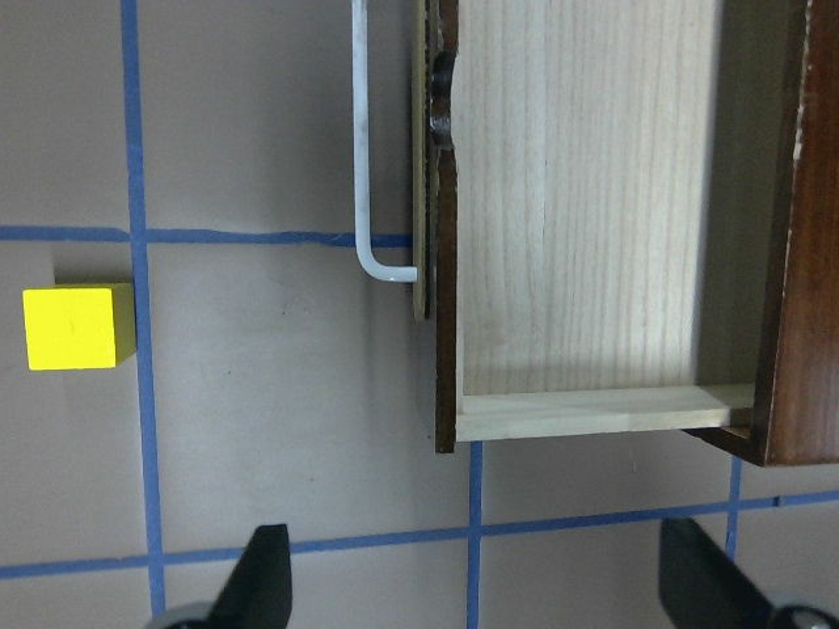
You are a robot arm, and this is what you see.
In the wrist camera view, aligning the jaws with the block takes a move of 8.9 inches to the left and 1.2 inches up.
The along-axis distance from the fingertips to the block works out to 8.7 inches.
